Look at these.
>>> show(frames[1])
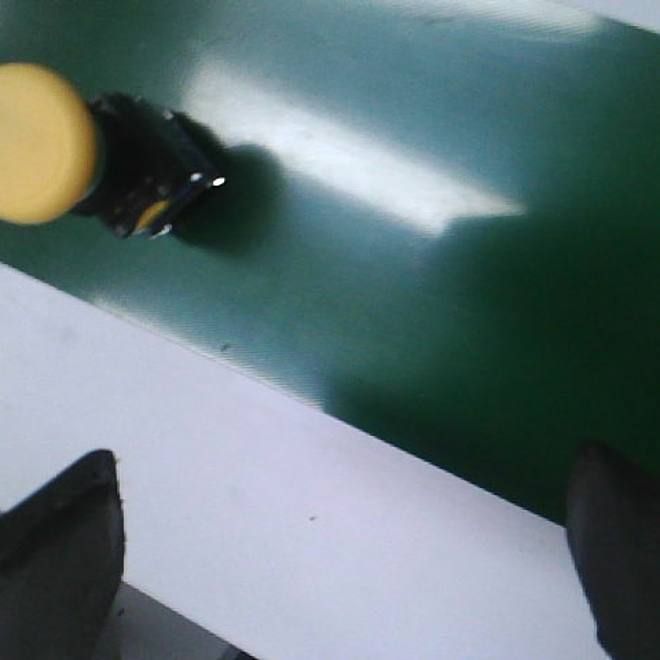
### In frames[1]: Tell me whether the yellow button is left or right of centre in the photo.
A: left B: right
A

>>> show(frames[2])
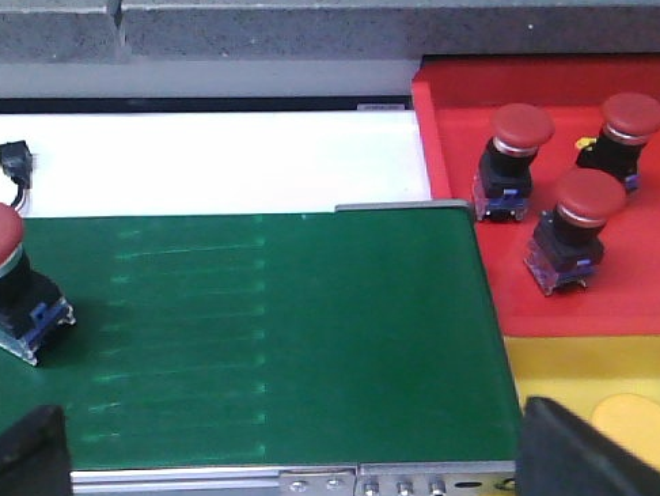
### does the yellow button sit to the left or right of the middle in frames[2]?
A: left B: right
B

